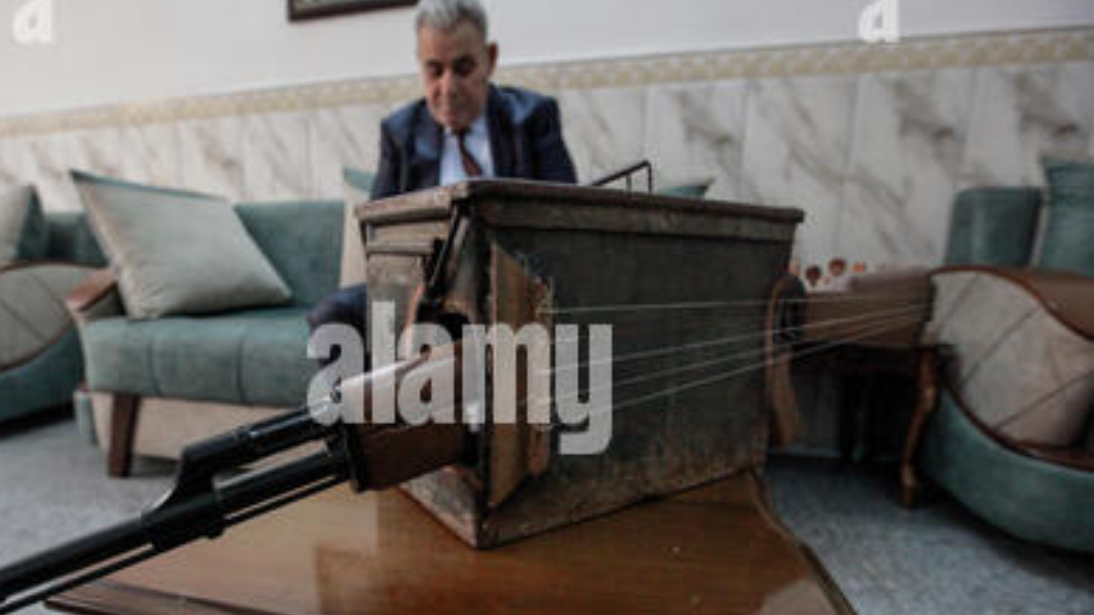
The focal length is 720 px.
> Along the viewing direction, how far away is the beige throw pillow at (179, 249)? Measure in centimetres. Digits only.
155
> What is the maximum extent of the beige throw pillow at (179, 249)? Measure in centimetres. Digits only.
53
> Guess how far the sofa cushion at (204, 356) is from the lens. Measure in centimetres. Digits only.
139
